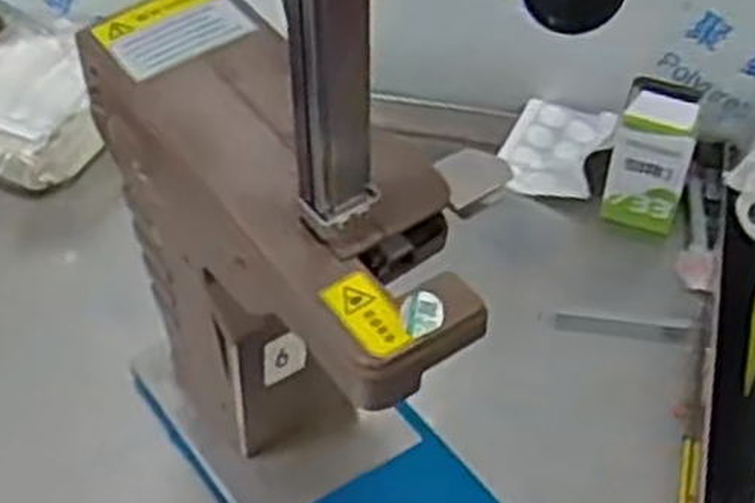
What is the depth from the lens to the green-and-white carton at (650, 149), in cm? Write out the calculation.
Opposite edges: (669, 86), (633, 230)
Physical size parallel to the image plane ≈ 11.8 cm
Apparent size = √((669 - 633)² + (230 - 86)²) = 148 px
Focal length ≈ 1090 px
Distance = focal length · physical size / apparent size = 1090 · 11.8 / 148 = 86.9 cm
